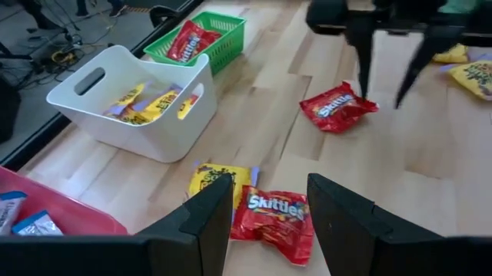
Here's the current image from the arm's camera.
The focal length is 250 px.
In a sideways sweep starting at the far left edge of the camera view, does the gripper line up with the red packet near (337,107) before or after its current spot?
after

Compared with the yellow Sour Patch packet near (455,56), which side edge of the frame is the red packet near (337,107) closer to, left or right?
left

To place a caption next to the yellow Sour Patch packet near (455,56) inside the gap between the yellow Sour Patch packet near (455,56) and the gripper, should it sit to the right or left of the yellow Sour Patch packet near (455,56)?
left

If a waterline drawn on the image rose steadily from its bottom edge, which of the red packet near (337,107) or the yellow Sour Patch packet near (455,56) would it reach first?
the red packet

